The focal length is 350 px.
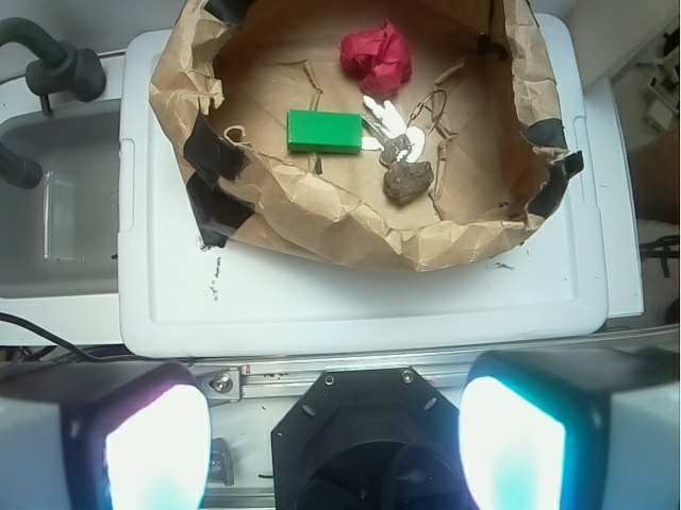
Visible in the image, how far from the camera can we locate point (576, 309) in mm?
285

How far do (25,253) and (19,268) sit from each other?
0.016m

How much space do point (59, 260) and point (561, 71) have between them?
0.499 m

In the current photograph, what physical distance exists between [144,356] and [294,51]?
297 millimetres

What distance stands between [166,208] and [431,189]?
9.06 inches

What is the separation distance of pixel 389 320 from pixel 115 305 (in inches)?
9.56

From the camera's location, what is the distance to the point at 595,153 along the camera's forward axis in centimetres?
28.9

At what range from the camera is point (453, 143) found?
0.301m

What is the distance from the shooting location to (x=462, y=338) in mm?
286

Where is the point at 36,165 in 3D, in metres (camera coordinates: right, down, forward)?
(-0.291, -0.096, 0.332)

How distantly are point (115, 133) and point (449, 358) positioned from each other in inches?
14.54

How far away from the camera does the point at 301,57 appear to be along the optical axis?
1.007 feet

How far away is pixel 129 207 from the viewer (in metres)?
0.302

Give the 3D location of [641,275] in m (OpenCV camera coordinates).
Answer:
(0.277, 0.014, 0.283)

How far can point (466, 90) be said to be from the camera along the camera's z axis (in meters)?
0.299

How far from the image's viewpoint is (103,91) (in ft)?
1.067

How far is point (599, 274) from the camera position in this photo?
0.933 ft

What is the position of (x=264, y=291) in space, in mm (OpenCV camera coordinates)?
(-49, 26, 292)
